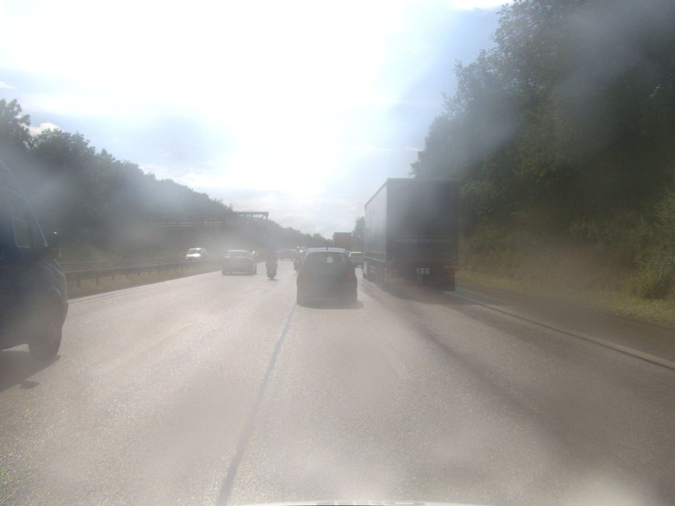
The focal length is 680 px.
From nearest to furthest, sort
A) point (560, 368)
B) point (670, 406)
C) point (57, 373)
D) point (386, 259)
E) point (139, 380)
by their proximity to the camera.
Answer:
1. point (670, 406)
2. point (139, 380)
3. point (57, 373)
4. point (560, 368)
5. point (386, 259)

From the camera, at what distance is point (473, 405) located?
22.6ft

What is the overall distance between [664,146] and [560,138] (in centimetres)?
441

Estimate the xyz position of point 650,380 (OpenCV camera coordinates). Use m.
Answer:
(3.83, 1.49, 8.36)

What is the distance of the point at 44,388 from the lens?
25.2 feet

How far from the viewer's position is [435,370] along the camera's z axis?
29.5ft

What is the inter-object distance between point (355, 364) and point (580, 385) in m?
2.96

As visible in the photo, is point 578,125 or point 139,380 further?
point 578,125

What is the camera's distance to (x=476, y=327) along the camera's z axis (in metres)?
14.2

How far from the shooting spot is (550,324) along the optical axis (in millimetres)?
14830

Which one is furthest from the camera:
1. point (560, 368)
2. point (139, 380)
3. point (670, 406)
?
point (560, 368)

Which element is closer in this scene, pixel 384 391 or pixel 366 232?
pixel 384 391

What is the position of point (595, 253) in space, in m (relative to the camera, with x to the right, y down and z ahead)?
(11.05, 0.01, 29.21)

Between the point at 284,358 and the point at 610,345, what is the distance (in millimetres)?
5526

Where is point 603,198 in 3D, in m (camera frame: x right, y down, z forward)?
(14.80, -2.89, 38.03)

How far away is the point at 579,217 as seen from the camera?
3609cm

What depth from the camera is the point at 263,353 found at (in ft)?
34.1

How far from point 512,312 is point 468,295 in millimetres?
6641

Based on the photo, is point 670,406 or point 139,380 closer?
point 670,406

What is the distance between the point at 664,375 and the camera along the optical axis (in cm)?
859

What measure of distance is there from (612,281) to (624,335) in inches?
572

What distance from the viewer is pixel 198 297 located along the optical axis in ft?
72.6

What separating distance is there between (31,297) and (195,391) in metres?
2.74
